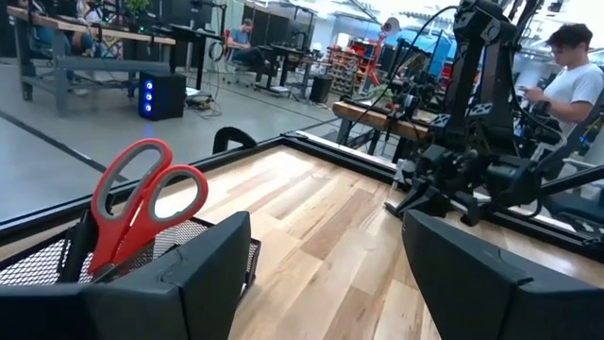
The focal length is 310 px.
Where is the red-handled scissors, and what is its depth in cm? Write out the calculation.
Pixel: (128, 229)
Edges: (109, 166), (154, 236)
Span in the image = sqrt((154 - 109)^2 + (236 - 166)^2) = 83 px
Actual span: about 6.4 cm
Depth = focal length * actual span / span in the image = 310 * 6.4 / 83 = 23.9 cm
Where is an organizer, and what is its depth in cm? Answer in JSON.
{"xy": [32, 267], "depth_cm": 20.3}
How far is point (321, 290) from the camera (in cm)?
36.0
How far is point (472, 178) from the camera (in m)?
0.56
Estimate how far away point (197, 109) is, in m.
4.21
